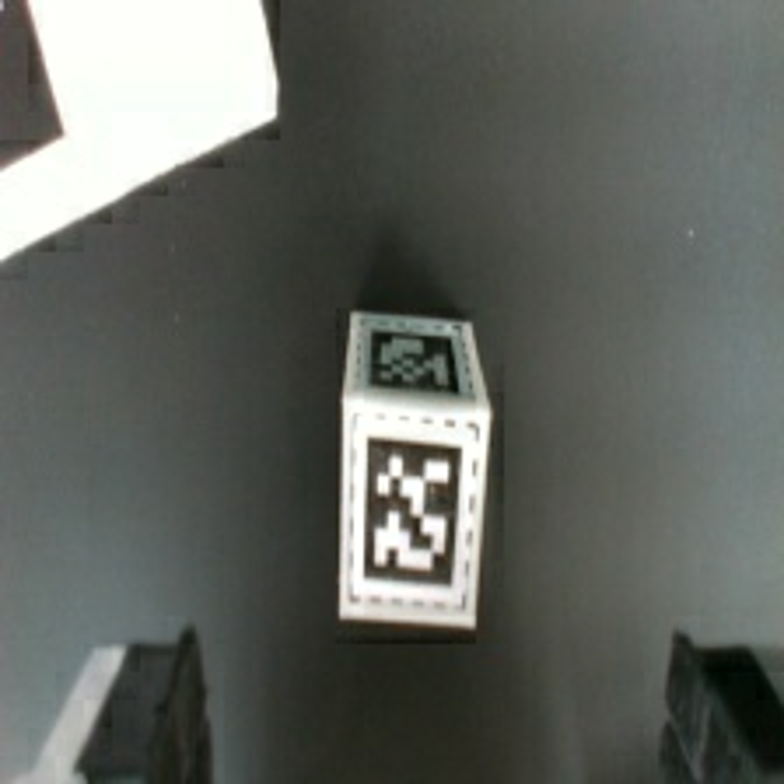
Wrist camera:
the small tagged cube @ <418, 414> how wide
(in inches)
1.2
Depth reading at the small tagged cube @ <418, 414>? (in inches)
4.5
